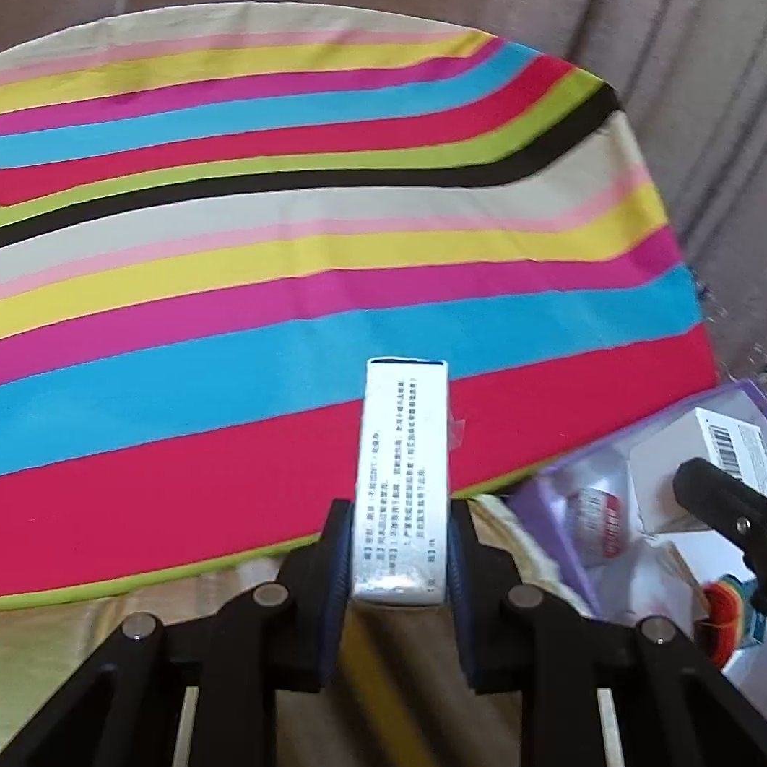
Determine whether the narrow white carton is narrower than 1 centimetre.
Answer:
No.
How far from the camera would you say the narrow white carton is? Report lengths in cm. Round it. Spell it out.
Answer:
Eleven centimetres.
